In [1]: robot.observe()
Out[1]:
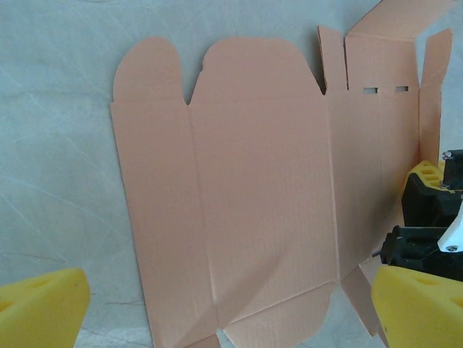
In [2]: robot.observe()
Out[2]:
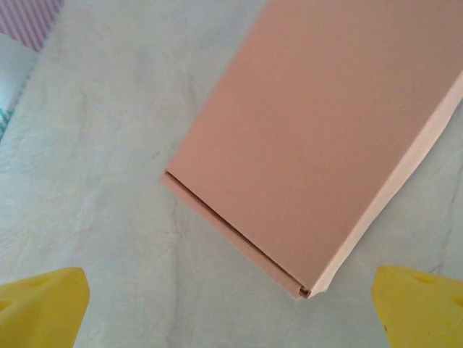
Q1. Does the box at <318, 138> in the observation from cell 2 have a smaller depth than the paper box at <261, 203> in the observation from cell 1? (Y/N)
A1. Y

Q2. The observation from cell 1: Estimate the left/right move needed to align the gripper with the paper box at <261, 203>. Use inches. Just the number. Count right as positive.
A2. +1

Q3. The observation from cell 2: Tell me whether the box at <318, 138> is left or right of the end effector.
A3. right

